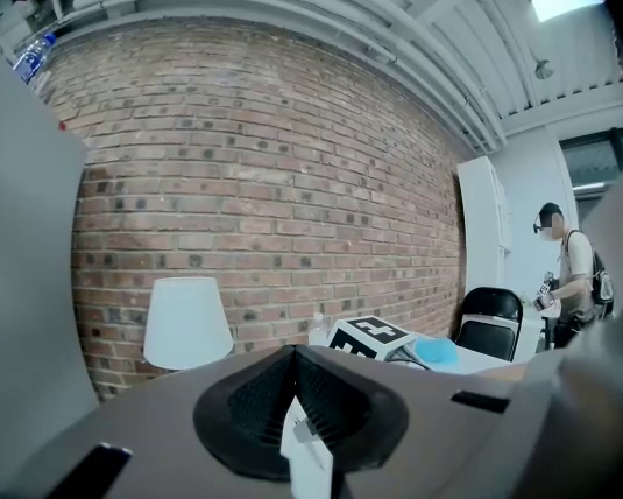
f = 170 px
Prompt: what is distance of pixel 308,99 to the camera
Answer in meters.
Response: It's 0.655 meters away.

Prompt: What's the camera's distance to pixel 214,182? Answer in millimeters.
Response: 490 millimeters or so.

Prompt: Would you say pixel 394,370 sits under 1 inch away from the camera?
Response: no

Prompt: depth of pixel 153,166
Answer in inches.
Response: Around 15.7 inches.

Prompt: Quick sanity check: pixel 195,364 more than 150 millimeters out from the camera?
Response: yes

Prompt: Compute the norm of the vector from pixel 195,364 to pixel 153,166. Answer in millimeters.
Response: 587 millimeters or so.

